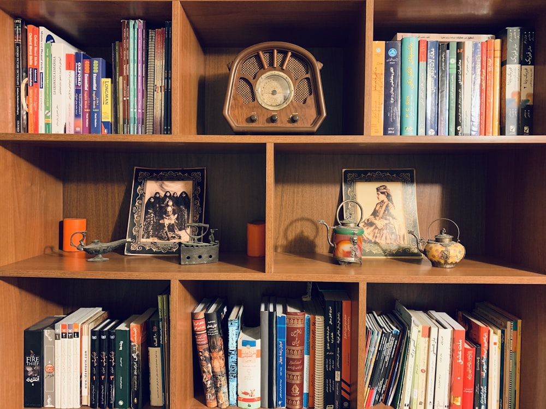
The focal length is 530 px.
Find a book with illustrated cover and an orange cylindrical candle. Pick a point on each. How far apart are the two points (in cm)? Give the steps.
Book with illustrated cover: at (391, 88), depth ≈ 118.6 cm
Orange cylindrical candle: at (255, 239), depth ≈ 132.5 cm
Difference across the image ≈ 46.1 cm
Depth difference = 132.5 - 118.6 = 13.9 cm
Straight-line distance = √(difference across the image² + depth difference²) = √(46.1² + 13.9²) = 48.1 cm
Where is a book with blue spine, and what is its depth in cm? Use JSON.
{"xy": [409, 86], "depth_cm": 118.8}
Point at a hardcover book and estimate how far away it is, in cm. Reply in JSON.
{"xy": [510, 80], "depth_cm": 118.3}
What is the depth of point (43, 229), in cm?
134.0
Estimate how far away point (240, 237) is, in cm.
141.3
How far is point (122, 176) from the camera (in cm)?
141.7
